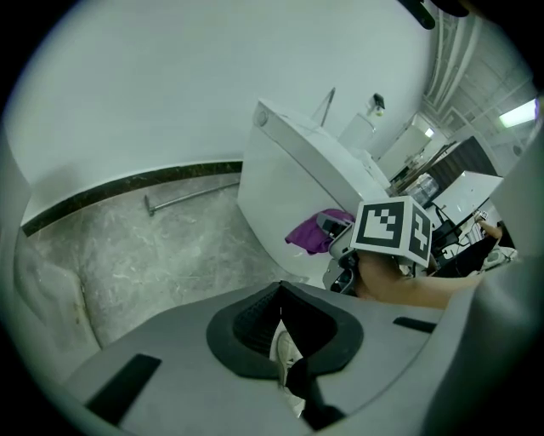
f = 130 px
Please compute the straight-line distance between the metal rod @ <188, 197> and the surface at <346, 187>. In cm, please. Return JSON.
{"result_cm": 68.8}

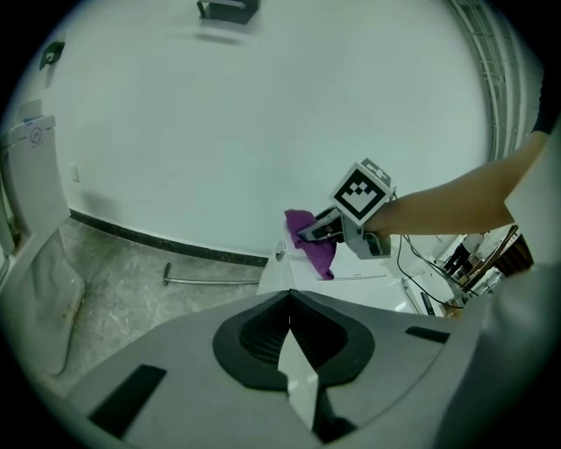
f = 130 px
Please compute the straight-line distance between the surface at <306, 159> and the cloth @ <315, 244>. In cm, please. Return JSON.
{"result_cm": 35.9}

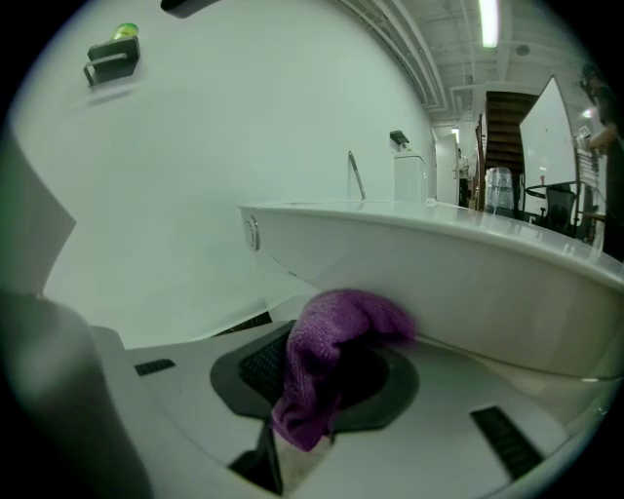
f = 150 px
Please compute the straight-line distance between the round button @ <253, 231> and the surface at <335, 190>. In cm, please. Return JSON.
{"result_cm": 63.0}

